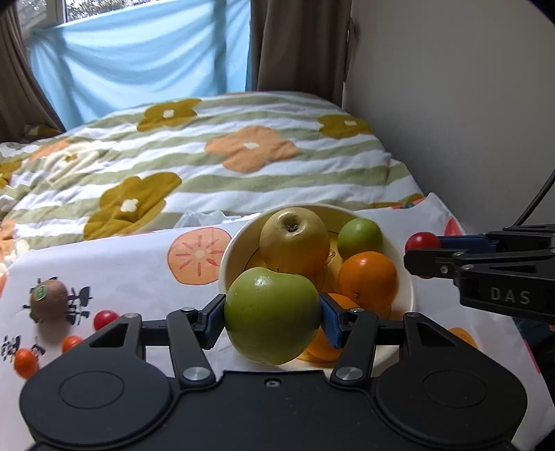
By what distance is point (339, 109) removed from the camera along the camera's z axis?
1088 millimetres

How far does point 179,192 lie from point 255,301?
0.584m

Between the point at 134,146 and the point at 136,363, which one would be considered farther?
the point at 134,146

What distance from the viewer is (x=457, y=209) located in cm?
73.6

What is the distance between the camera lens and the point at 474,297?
100mm

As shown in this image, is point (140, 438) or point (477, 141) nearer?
point (140, 438)

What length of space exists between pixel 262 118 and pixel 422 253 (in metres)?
0.918

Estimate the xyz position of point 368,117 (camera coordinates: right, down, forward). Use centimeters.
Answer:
(47.0, -60.8, 111.1)

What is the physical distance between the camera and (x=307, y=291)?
0.408ft

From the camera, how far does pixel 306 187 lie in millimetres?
676

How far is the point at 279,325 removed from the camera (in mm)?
114

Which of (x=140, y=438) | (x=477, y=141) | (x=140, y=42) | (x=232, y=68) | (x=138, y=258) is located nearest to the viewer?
(x=140, y=438)

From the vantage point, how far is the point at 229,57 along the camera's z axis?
3.885 feet

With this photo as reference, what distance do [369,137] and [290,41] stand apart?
0.725 metres

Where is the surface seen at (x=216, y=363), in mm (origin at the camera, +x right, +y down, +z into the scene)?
(-52, 114, 217)

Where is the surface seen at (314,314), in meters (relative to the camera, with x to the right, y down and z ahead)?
(0.020, 0.036, 0.123)

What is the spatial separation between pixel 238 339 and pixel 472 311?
0.988 ft

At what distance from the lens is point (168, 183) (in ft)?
2.154

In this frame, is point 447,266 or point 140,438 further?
point 447,266

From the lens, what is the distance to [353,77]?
1120 mm

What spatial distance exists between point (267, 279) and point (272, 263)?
0.133 m

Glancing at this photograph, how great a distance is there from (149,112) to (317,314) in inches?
46.45

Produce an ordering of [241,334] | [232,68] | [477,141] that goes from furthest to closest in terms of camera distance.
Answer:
[232,68] → [477,141] → [241,334]
